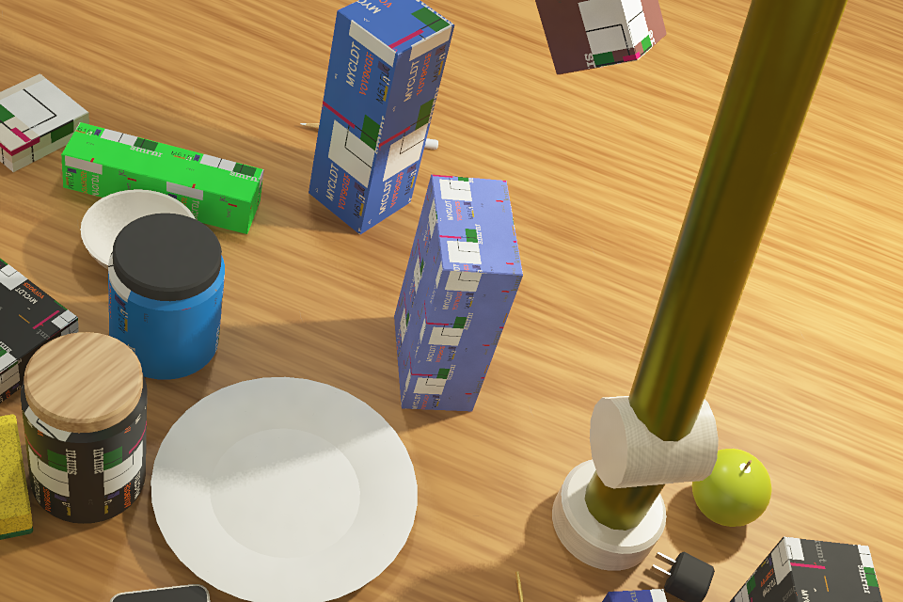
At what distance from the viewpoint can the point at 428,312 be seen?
892 mm

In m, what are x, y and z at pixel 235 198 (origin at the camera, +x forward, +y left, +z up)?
(1.040, 0.190, 0.090)

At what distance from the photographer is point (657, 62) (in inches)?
54.21

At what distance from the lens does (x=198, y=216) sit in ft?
3.488

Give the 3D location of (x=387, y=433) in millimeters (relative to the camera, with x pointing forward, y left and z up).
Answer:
(944, 52, -106)

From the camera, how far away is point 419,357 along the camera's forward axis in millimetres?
928

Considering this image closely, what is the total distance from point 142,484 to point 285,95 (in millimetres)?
484

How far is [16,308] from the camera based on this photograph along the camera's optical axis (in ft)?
3.022

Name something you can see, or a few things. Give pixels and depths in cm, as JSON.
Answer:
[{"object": "plug", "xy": [686, 577], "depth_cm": 90.1}]

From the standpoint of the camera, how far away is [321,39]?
1.277 m

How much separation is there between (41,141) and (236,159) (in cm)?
17.7

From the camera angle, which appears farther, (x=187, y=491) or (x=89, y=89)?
(x=89, y=89)

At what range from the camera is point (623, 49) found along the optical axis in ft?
3.042

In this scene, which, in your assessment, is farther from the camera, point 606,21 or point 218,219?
point 218,219

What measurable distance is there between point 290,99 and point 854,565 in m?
0.718

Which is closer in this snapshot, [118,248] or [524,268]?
[118,248]

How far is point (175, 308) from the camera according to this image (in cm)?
88.2

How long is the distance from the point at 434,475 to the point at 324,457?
89 mm
